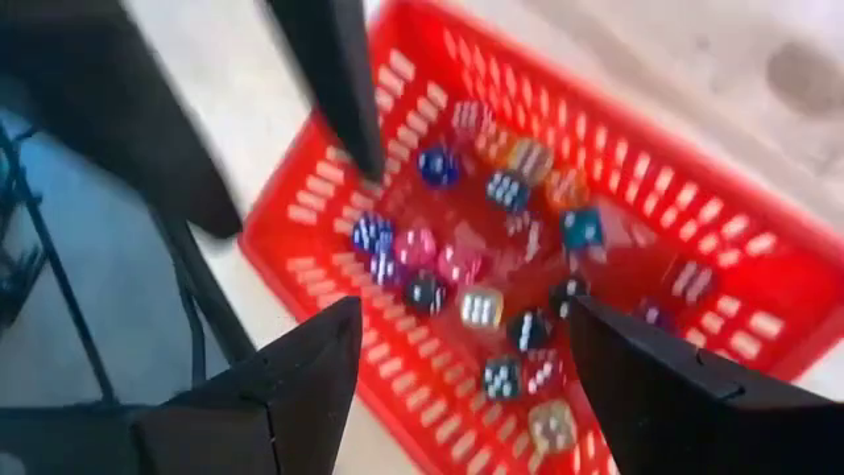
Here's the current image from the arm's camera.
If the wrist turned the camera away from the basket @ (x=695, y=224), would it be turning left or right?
left

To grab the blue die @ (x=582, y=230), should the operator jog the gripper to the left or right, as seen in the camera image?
right

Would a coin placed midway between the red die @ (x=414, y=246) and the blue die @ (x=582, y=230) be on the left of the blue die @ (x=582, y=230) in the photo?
yes

